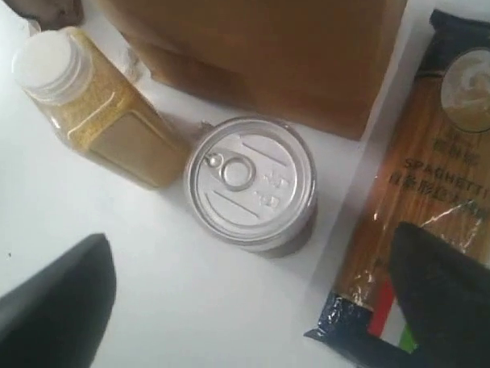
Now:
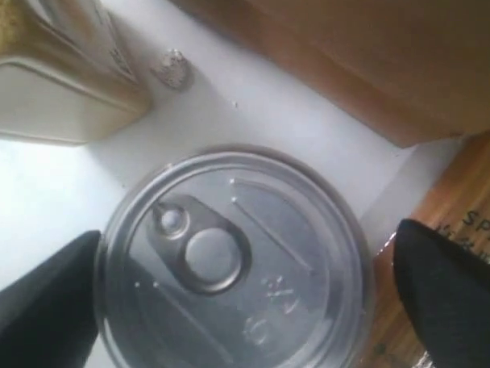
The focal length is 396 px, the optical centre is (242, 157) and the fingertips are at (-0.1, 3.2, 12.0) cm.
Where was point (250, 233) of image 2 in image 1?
[253, 157]
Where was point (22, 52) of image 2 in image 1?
[135, 107]
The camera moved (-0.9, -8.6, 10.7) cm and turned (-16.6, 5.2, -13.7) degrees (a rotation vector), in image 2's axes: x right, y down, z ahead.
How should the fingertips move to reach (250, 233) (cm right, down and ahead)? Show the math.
Same point in image 1: (253, 157)
Lens distortion: small
With the camera's turn undone = (253, 157) rotated by (16.6, -5.2, 13.7) degrees = (231, 38)
Disparity in y = 38 - 233 = -195 px
Pixels from centre = 38 - 157 = -119 px
Depth = (focal length * move down - pixels from centre * move ahead) / disparity = (396 * (-8.6) - (-119) * 10.7) / (-195) = (-3405.6 - (-1273.3)) / (-195) = -2132.3 / (-195) = 10.9 cm
Right of the camera = (x - centre x) * depth / focal length = (250 - 242) * 10.9 / 396 = 0.2 cm
Down from the camera = (y - centre y) * depth / focal length = (233 - 157) * 10.9 / 396 = 2.1 cm
From the fingertips = (right, down, depth) - fingertips = (0.2, 2.1, 10.9) - (-0.1, 3.2, 12.0) = (0.3, -1.1, -1.1) cm
Between the fingers? maybe
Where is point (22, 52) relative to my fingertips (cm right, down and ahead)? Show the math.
Same point in image 1: (135, 107)
Lens distortion: small
With the camera's turn undone = (135, 107) rotated by (16.6, -5.2, 13.7) degrees = (115, -53)
Disparity in y = -53 - 52 = -105 px
Pixels from centre = -53 - 157 = -210 px
Depth = (focal length * move down - pixels from centre * move ahead) / disparity = (396 * (-8.6) - (-210) * 10.7) / (-105) = (-3405.6 - (-2247)) / (-105) = -1158.6 / (-105) = 11.0 cm
Right of the camera = (x - centre x) * depth / focal length = (22 - 242) * 11.0 / 396 = -6.1 cm
Down from the camera = (y - centre y) * depth / focal length = (52 - 157) * 11.0 / 396 = -2.9 cm
From the fingertips = (right, down, depth) - fingertips = (-6.1, -2.9, 11.0) - (-0.1, 3.2, 12.0) = (-6.0, -6.1, -1.0) cm
Between the fingers? no
